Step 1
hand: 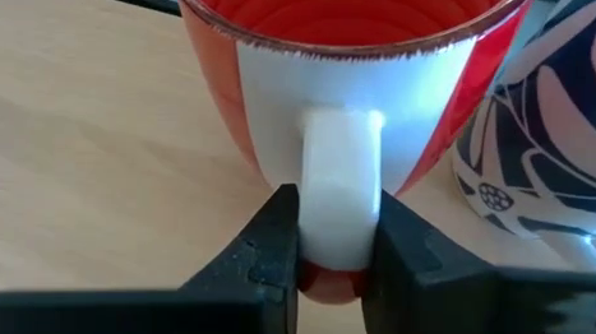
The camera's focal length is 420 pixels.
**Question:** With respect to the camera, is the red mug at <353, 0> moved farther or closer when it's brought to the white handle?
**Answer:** Closer

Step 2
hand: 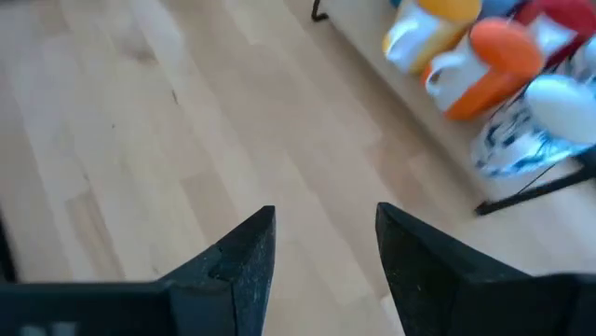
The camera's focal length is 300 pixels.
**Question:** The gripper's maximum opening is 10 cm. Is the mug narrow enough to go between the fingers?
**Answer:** Yes

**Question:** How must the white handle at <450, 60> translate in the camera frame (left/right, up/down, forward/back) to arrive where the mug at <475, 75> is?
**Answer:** Right: 2.4 cm, down: 1.9 cm, back: 0.7 cm

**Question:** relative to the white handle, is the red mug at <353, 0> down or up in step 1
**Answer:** Up

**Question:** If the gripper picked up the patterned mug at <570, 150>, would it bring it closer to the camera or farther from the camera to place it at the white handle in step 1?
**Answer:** Closer

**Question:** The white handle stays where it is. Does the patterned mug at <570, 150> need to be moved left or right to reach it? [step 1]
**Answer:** Left

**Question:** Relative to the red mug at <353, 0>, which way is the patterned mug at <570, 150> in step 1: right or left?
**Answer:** Right

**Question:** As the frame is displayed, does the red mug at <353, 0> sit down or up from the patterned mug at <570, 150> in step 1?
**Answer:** Up

